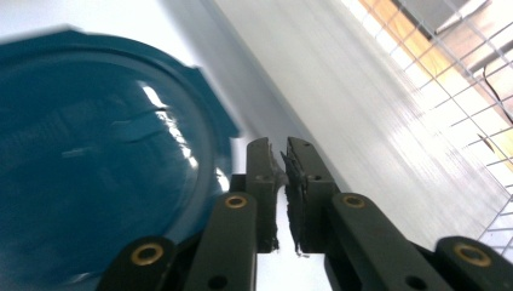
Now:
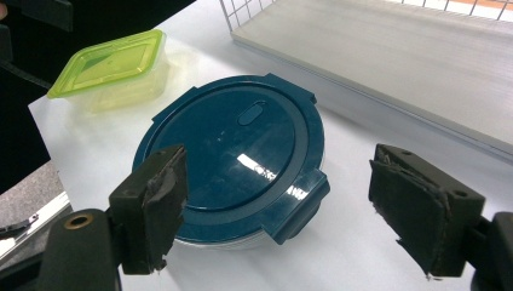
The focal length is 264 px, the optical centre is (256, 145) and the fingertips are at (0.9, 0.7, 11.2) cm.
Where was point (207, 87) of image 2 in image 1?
[96, 42]
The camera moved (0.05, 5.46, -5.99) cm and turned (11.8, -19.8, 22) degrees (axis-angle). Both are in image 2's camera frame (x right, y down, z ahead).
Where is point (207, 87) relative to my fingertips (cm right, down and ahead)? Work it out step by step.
Match in image 1: (96, 42)
Lens distortion: small
Without the rotation = (96, 42) rotated by (-11.8, 19.8, -22) degrees = (192, 149)
Disparity in y = 149 − 87 = 62 px
Pixels from centre = 149 − 145 = 4 px
Depth = (focal length × move down − pixels from centre × move ahead) / disparity = (264 × 5.46 − 4 × (-5.99)) / 62 = (1441.44 − (-23.96)) / 62 = 1465.4 / 62 = 23.6 cm
Right of the camera = (x − centre x) × depth / focal length = (207 − 256) × 23.6 / 264 = -4.4 cm
Down from the camera = (y − centre y) × depth / focal length = (87 − 145) × 23.6 / 264 = -5.2 cm
Offset = (right, down, depth) − fingertips = (-4.4, -5.2, 23.6) − (0.9, 0.7, 11.2) = (-5.3, -5.9, 12.4) cm
Between the fingers? no
